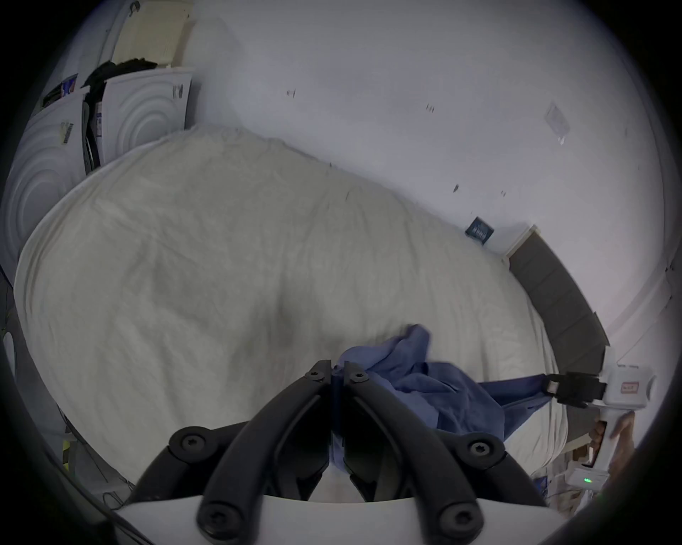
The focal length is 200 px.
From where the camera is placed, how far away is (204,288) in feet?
0.843

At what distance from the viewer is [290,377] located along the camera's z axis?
23.3 centimetres

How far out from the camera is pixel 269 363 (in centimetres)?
23.5

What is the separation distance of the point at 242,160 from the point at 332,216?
38.3 cm

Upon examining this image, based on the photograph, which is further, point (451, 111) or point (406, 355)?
point (451, 111)

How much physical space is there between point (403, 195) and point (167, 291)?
3.518 ft

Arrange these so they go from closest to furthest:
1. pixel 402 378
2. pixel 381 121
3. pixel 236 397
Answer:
pixel 236 397 < pixel 402 378 < pixel 381 121

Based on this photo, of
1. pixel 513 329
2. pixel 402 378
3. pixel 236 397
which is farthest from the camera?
pixel 513 329

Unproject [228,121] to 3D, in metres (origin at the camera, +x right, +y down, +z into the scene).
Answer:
(-0.637, -0.864, 0.815)

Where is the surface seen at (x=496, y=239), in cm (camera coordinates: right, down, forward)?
(100.3, -21.9, 104.7)

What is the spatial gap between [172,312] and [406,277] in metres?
0.461

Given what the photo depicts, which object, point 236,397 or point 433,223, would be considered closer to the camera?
point 236,397

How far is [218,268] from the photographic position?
28.8 cm

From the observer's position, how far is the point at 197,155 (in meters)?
0.479

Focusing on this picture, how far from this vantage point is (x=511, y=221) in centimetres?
94.6

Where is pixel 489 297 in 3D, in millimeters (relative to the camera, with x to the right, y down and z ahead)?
(527, 87, 592)

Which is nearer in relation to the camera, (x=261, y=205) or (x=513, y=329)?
(x=261, y=205)

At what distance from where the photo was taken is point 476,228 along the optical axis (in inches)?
40.90

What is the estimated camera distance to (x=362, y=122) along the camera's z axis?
2.588 feet

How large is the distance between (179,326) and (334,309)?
0.238 metres

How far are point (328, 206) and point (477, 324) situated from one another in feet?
1.737

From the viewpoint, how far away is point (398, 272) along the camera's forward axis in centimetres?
46.5

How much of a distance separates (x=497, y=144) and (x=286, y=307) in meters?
1.213
